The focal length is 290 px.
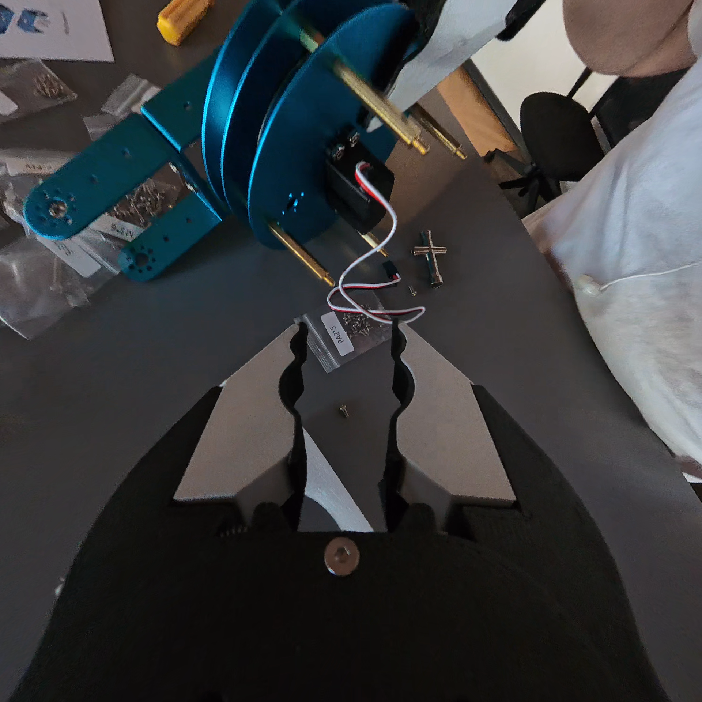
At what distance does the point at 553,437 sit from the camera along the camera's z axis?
0.211 metres

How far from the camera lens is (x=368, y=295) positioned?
0.207m

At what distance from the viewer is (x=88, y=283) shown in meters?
0.162

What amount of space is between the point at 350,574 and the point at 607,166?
0.334 m

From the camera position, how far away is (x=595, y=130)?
1554 mm

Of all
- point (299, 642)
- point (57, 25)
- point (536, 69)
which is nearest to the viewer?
point (299, 642)

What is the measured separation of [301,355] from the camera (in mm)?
130

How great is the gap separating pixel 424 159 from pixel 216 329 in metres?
0.229

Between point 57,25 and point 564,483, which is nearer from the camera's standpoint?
point 564,483

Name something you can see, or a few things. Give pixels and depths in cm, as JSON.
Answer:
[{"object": "silver cross wrench", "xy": [431, 256], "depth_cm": 22.2}, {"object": "yellow handle", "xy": [182, 19], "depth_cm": 22.2}, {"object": "dark table", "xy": [152, 380], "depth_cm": 16.0}]

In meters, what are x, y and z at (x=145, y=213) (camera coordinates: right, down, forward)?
(-0.127, -0.085, 0.183)

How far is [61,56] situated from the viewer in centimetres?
20.2

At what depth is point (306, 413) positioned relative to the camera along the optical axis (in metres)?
0.174

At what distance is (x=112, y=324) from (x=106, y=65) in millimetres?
198

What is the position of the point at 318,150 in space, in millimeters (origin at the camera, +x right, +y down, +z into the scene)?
(-15, -94, 137)

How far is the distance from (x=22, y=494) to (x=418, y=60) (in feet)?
0.843

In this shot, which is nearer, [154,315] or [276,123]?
[276,123]

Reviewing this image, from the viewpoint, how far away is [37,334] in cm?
15.3
